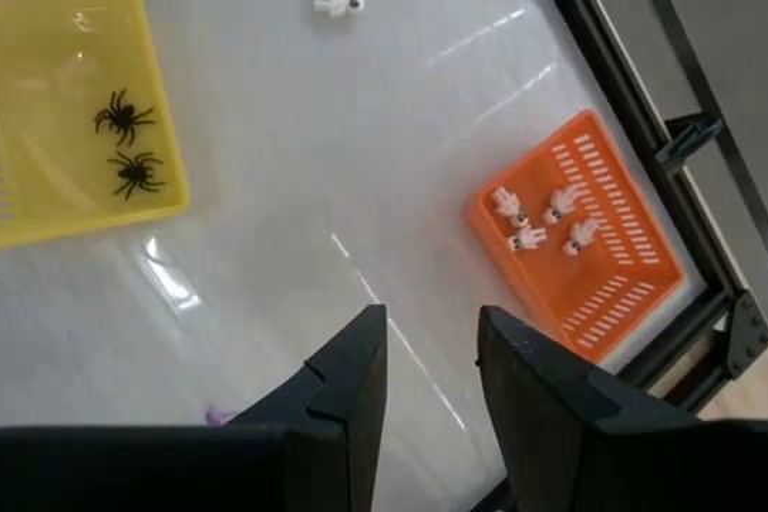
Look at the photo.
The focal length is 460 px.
From the tips of the fingers, how far forward along the approach axis is the orange basket located at (616,270)? Answer: 10.3 inches
Is the target, the yellow basket located at (33,199), left or right of where the fingers are? Answer: left
Along the approach direction, how far must the gripper still advance to reach the yellow basket located at (33,199)? Answer: 6.6 inches
Give the lateral move that would center the gripper on the orange basket located at (616,270). Answer: 6.8 inches right
